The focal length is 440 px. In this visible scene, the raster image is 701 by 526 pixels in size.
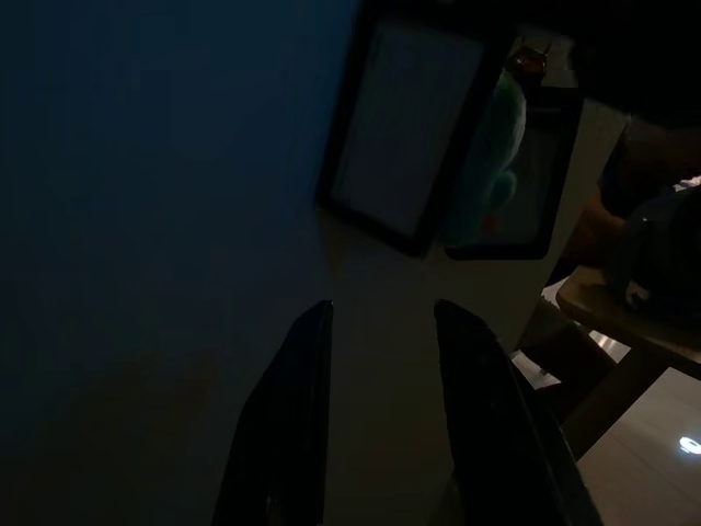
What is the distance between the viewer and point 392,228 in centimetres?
19.7

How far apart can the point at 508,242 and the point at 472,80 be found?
0.420 feet

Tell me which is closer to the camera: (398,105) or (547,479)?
(547,479)

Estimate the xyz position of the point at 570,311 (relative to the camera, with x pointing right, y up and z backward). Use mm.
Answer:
(239, -52, -471)

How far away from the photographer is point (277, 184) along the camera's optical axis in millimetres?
196

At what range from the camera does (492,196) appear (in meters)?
0.224

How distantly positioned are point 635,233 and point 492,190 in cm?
36.5

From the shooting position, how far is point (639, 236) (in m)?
0.483

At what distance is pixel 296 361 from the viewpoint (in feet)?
0.272

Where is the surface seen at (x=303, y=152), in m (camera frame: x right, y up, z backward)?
(-0.020, 0.050, -0.196)

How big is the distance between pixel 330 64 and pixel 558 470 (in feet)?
0.561

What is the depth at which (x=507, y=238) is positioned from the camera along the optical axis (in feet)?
0.873

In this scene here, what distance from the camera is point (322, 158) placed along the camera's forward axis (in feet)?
0.667

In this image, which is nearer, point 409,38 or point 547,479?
point 547,479

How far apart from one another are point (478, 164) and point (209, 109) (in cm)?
12.2

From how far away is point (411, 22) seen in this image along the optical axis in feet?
0.557

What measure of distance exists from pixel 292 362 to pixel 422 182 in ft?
0.403

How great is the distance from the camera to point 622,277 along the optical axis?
0.487 m

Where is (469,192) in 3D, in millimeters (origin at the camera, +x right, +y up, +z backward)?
(59, 35, -214)

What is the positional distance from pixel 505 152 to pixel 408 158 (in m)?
0.054
